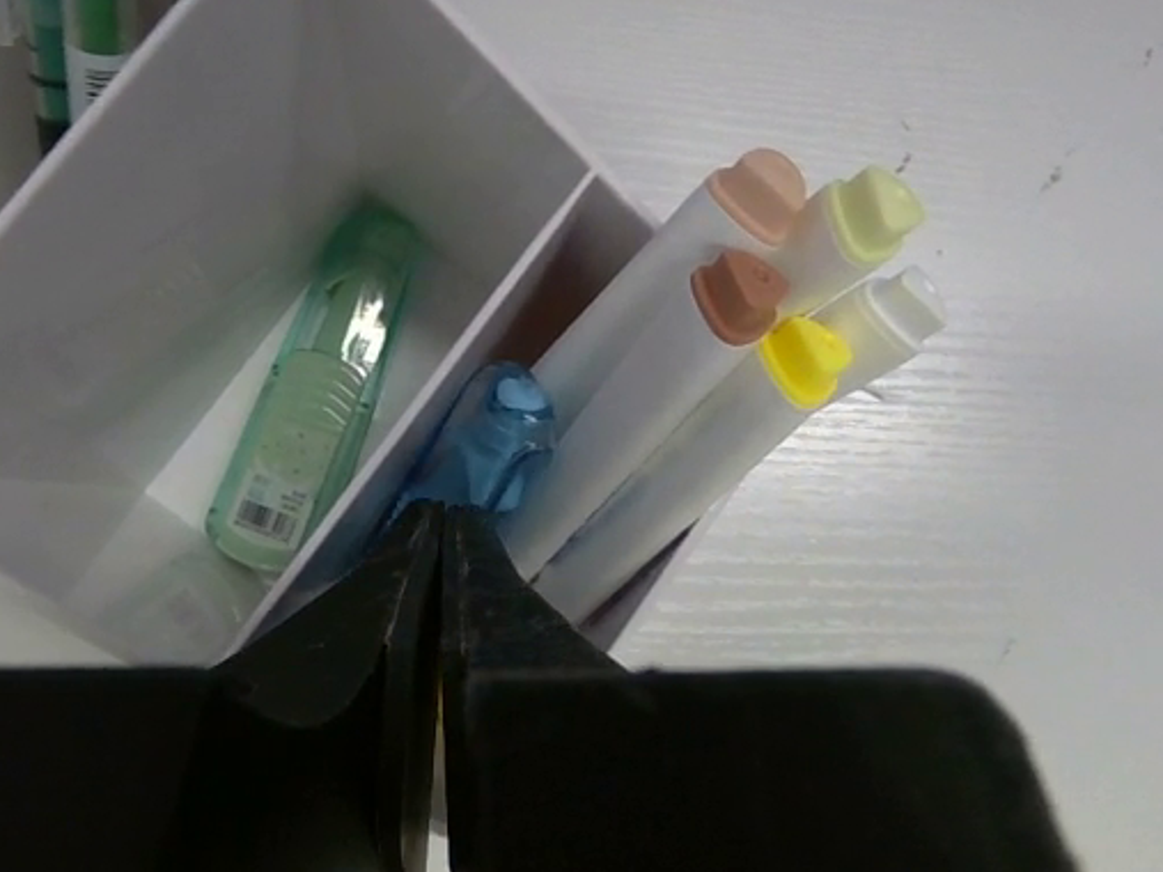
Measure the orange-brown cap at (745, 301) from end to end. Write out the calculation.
True size ≈ 1.1 cm
Endpoints: (720, 257), (764, 333)
Size in the image = √((764 - 720)² + (333 - 257)²) = 88 px
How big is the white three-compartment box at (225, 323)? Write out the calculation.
True size ≈ 9.3 cm
Endpoints: (1, 570), (480, 44)
Size in the image = √((480 - 1)² + (570 - 44)²) = 711 px
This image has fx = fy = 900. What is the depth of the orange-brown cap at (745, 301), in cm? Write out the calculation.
Depth = focal length × true size / size in the image = 900 × 1.1 / 88 = 11.3 cm
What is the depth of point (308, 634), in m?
0.090
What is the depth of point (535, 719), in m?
0.033
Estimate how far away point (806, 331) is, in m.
0.119
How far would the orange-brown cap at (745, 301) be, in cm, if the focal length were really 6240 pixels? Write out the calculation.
Depth = focal length × true size / size in the image = 6240 × 1.1 / 88 = 78.0 cm
